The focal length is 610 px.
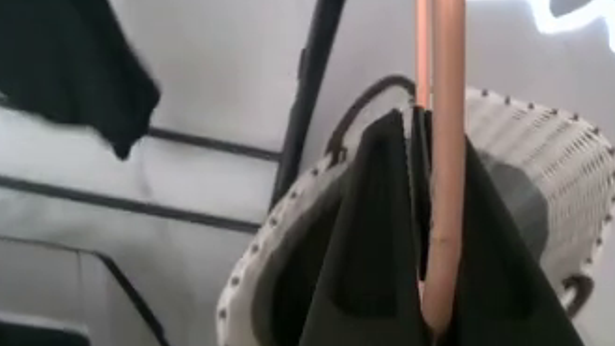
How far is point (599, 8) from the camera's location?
1333 millimetres

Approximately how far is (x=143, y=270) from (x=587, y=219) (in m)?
0.741

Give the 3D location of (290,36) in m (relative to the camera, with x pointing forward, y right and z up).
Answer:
(1.248, -0.031, 0.284)

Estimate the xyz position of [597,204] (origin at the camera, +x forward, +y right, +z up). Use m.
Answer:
(0.746, 0.375, -0.041)

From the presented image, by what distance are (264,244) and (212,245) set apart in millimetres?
481

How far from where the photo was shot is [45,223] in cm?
109.3

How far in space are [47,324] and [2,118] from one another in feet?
1.679

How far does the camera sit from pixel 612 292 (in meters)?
1.162

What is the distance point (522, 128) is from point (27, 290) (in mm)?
685

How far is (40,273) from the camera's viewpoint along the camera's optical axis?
801 mm

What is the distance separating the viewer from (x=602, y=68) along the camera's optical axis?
1.321m

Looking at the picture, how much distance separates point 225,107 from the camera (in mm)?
1195

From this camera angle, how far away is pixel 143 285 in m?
1.084

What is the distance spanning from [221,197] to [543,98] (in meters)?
0.719

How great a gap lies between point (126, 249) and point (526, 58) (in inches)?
36.42

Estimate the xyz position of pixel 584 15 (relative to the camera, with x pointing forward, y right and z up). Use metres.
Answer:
(1.354, 0.657, 0.371)

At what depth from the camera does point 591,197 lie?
770 millimetres

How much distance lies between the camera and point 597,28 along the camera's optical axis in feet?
4.387
